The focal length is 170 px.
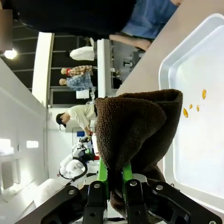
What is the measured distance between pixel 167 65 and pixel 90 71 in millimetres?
4246

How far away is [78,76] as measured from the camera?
14.401 ft

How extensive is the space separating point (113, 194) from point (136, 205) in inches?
1.60

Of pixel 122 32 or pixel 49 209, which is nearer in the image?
pixel 49 209

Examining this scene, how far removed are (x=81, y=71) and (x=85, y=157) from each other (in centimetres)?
371.3

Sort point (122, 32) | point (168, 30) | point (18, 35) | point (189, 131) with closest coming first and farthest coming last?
1. point (189, 131)
2. point (168, 30)
3. point (122, 32)
4. point (18, 35)

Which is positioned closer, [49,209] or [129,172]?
[49,209]

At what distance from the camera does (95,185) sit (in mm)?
101

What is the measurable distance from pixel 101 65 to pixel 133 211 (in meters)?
2.19

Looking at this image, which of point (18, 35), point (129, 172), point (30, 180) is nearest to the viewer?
point (129, 172)

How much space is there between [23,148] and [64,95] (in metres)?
3.34

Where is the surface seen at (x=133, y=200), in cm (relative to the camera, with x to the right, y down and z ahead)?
(1.2, 4.9, 8.6)

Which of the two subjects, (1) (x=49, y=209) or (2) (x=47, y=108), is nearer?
(1) (x=49, y=209)

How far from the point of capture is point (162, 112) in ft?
0.39

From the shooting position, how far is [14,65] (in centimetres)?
586.8

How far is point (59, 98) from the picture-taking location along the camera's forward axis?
662.6 cm

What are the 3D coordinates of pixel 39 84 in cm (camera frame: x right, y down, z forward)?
(-280.0, -107.3, 617.9)

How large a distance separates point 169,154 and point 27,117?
4438 millimetres

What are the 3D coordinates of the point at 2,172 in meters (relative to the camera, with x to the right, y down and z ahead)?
(-1.958, 1.079, 2.489)

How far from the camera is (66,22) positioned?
2.011 ft

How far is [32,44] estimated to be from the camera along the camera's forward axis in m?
6.32

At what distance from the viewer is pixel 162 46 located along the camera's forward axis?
1.694 feet

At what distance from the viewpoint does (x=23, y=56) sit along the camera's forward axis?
607.6 centimetres
